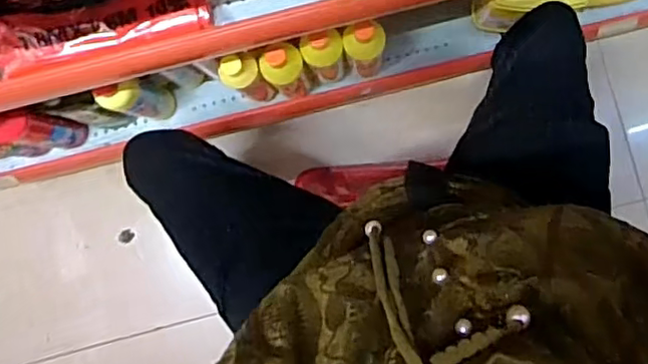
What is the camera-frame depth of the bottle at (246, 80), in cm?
93.6
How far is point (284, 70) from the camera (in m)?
0.919
